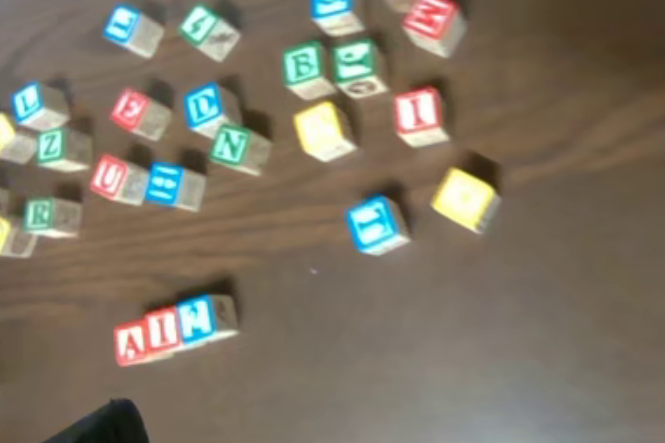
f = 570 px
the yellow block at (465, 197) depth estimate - 37.3 centimeters
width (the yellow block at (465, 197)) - 3.6 centimeters
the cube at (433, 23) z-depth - 39.8 centimeters
